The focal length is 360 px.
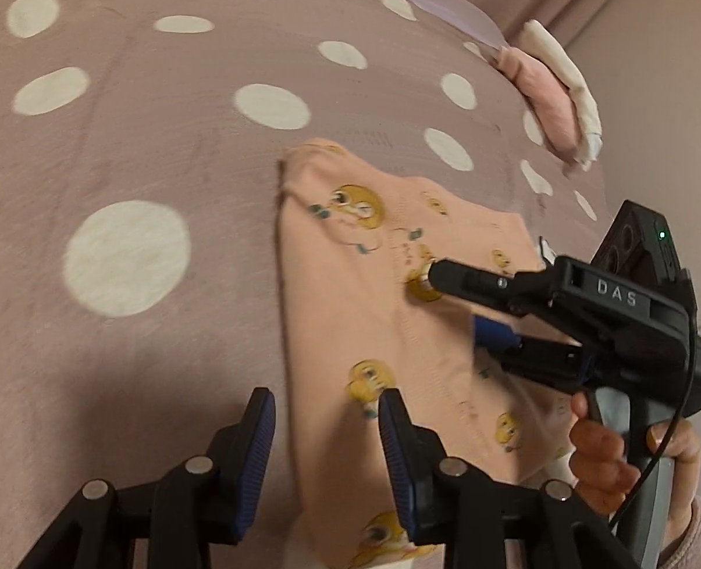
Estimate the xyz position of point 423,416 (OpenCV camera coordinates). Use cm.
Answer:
(3.7, 6.6, 16.8)

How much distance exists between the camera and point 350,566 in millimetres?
109

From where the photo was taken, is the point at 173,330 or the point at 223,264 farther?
the point at 223,264

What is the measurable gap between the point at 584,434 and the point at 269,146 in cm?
27.8

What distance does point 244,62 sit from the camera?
0.29 meters

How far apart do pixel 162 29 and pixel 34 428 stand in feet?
1.27

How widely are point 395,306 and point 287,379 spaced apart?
0.236ft

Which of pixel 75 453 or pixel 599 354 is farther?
pixel 599 354

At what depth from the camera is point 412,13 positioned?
1.517 ft

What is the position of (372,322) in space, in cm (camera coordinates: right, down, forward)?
(1.1, 1.9, 18.0)

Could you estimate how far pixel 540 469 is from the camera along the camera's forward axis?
208mm

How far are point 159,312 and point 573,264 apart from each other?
0.18 m

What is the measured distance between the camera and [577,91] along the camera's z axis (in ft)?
1.61

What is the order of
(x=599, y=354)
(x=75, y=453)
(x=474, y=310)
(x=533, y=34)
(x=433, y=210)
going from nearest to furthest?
1. (x=75, y=453)
2. (x=599, y=354)
3. (x=474, y=310)
4. (x=433, y=210)
5. (x=533, y=34)

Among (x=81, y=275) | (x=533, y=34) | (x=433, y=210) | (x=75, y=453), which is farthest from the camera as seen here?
(x=533, y=34)

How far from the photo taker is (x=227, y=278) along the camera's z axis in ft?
0.57

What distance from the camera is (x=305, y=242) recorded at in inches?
7.57

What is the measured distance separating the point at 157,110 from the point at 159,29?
0.564 ft

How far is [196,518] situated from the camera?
0.06 metres

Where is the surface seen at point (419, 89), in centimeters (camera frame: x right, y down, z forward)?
(9.8, -27.0, 43.5)

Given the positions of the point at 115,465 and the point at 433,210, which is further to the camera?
the point at 433,210

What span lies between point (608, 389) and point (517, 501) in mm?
135

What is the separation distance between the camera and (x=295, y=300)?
0.582 ft
